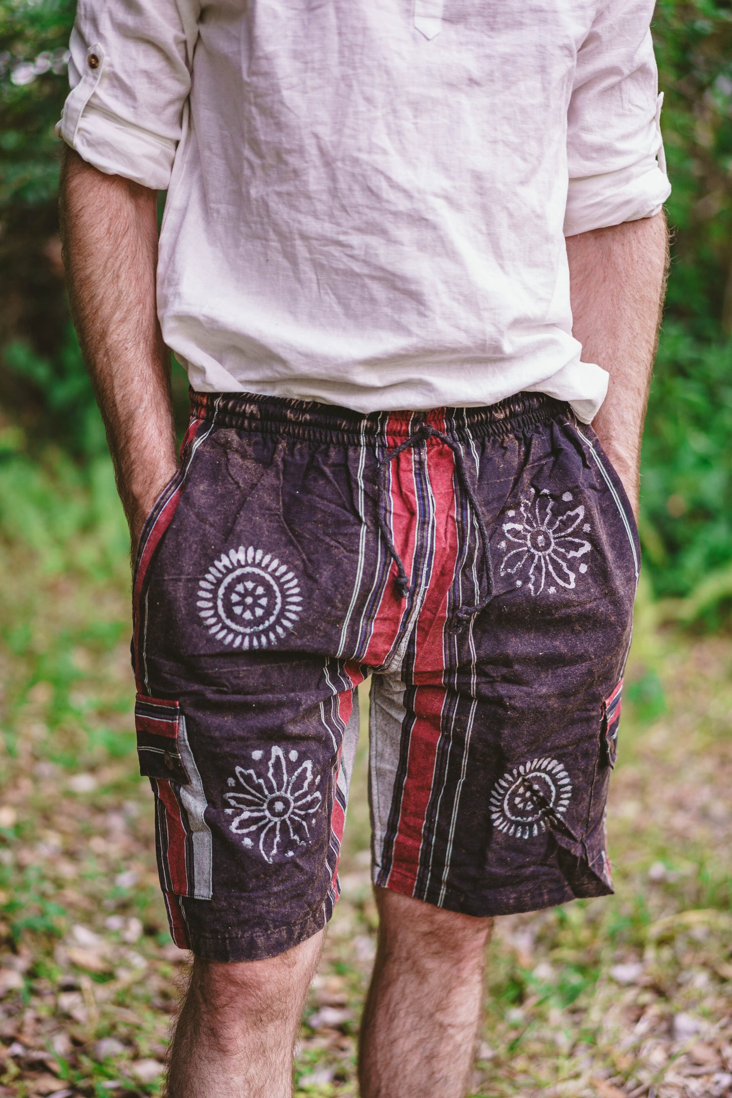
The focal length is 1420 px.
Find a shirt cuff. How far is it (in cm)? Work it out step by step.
Pixel: (119, 146)
Edges: (62, 118), (170, 172)
Size in pixels = sqrt((170 - 62)**2 + (172 - 118)**2) = 121 px
Actual size ~ 10.7 cm
Depth = focal length * actual size / size in pixels = 1420 * 10.7 / 121 = 125.6 cm
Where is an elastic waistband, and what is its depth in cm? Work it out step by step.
Pixel: (372, 423)
Edges: (191, 413), (573, 420)
Size in pixels = sqrt((573 - 191)**2 + (420 - 413)**2) = 382 px
Actual size ~ 33.7 cm
Depth = focal length * actual size / size in pixels = 1420 * 33.7 / 382 = 125.3 cm
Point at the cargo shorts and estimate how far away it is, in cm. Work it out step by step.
Pixel: (396, 609)
Edges: (238, 959), (519, 393)
Size in pixels = sqrt((519 - 238)**2 + (959 - 393)**2) = 632 px
Actual size ~ 56.1 cm
Depth = focal length * actual size / size in pixels = 1420 * 56.1 / 632 = 126.0 cm
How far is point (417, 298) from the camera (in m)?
1.206
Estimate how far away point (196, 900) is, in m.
1.218
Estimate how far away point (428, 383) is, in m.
1.233
